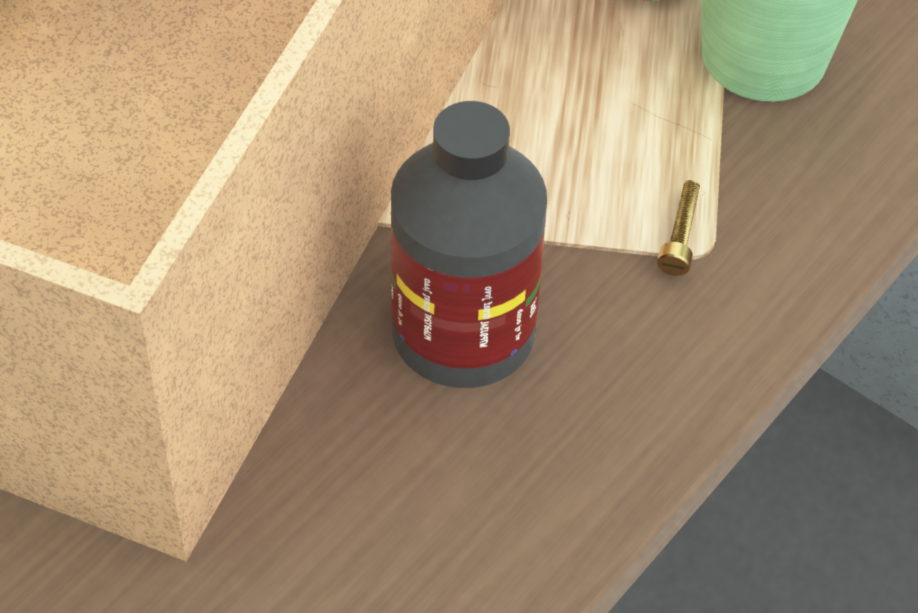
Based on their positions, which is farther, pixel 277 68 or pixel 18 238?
pixel 18 238

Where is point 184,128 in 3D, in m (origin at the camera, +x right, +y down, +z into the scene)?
(-0.131, -0.085, 0.927)

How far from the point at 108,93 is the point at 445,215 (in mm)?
247

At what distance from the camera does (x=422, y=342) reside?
0.83m

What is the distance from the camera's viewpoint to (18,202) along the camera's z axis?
0.90 meters

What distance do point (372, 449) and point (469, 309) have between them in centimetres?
7.7

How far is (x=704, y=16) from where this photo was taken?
931 millimetres

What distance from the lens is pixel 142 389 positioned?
0.69 m

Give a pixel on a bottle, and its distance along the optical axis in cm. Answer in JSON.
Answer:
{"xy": [467, 250], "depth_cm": 77.0}

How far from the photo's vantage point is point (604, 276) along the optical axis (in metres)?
0.88

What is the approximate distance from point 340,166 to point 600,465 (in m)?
0.17

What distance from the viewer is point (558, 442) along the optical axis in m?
0.83

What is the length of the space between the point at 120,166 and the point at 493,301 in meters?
0.22

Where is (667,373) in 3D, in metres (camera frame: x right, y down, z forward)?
(0.091, 0.029, 0.852)

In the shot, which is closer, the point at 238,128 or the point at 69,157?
the point at 238,128

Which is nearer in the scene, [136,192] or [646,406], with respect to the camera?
[646,406]

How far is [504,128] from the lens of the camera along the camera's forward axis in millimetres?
758

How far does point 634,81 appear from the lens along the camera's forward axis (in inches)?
37.48
